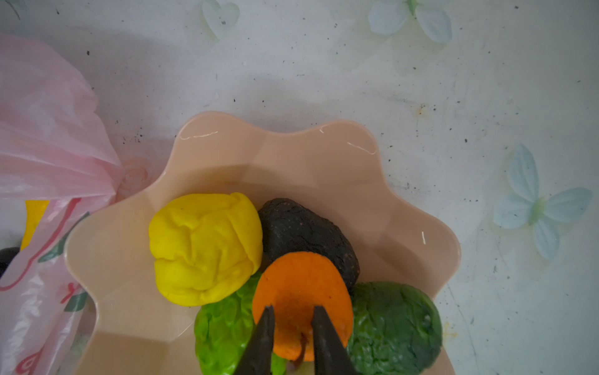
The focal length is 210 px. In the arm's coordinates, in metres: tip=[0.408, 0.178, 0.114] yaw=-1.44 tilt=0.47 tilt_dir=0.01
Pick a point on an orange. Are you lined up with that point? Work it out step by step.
Orange: at (301, 278)
Spot straight below the gripper: (291, 318)
Offset right in the picture ≈ 0.006 m
Offset up in the picture ≈ 0.013 m
Picture right, in the arm's axes = (cos(yaw), sin(yaw)) = (cos(-1.44), sin(-1.44)) = (0.130, -0.991)
Picture up, in the arm's axes = (-sin(yaw), cos(yaw)) = (0.991, 0.130)
Move = offset right × picture right + offset up × picture up = 0.006 × (0.130, -0.991) + 0.013 × (0.991, 0.130) = (0.014, -0.004) m
Goal = tip + move = (0.408, 0.178) + (0.014, -0.004) = (0.422, 0.174) m
Length of the move = √(0.014² + (-0.004)²) = 0.015 m
Lined up (within 0.02 m)? 0.015 < 0.02, so yes
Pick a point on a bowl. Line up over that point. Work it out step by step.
Bowl: at (308, 169)
Spot straight below the gripper: (291, 318)
Offset right in the picture ≈ 0.017 m
Offset up in the picture ≈ 0.071 m
Picture right, in the arm's axes = (cos(yaw), sin(yaw)) = (cos(-1.44), sin(-1.44)) = (0.130, -0.991)
Picture up, in the arm's axes = (-sin(yaw), cos(yaw)) = (0.991, 0.130)
Move = offset right × picture right + offset up × picture up = 0.017 × (0.130, -0.991) + 0.071 × (0.991, 0.130) = (0.073, -0.008) m
Goal = tip + move = (0.408, 0.178) + (0.073, -0.008) = (0.481, 0.170) m
Length of the move = √(0.073² + (-0.008)²) = 0.073 m
Lined up already (within 0.02 m)? 0.073 ≥ 0.02, so no
